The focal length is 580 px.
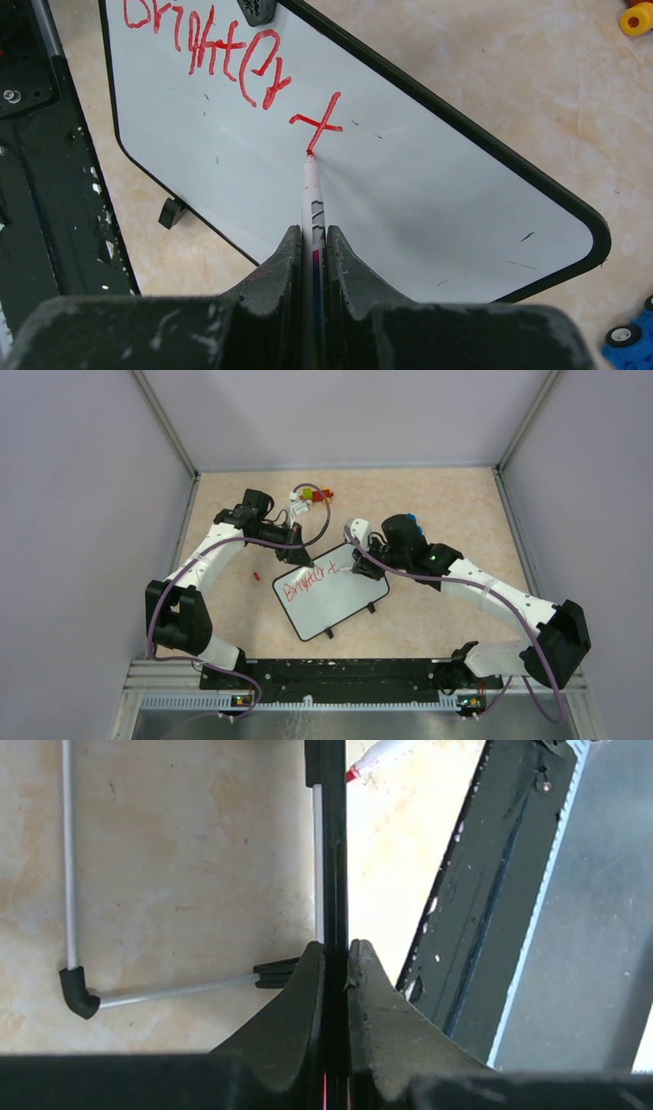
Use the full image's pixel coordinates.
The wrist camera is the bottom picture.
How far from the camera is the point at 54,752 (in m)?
0.263

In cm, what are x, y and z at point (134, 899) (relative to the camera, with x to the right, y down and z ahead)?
(-9.6, -1.3, 29.1)

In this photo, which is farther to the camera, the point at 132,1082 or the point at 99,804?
the point at 99,804

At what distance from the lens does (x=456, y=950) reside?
0.448m

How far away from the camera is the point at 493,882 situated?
471mm

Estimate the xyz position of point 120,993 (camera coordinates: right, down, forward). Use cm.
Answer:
(-10.2, 3.3, 29.1)

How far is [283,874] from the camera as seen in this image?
1.131ft

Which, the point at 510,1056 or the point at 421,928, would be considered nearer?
the point at 421,928

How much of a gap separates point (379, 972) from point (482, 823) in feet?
1.212

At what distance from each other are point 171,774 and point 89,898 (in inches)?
2.97

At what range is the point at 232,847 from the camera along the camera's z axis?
0.322m

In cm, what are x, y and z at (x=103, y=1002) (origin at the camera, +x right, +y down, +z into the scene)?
(-10.8, 3.7, 28.6)

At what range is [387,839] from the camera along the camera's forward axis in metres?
0.397

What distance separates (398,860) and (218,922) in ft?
0.477

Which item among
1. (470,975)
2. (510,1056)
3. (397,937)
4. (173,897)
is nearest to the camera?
(173,897)

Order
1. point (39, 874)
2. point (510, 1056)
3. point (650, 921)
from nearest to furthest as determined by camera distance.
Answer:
point (39, 874)
point (510, 1056)
point (650, 921)

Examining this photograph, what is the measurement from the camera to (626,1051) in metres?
0.632

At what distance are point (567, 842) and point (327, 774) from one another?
1.538 ft

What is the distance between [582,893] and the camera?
557 mm

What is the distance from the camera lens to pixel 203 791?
308 mm

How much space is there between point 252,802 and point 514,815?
256 mm

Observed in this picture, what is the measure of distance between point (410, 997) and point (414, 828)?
122mm

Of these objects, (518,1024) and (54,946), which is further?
(518,1024)
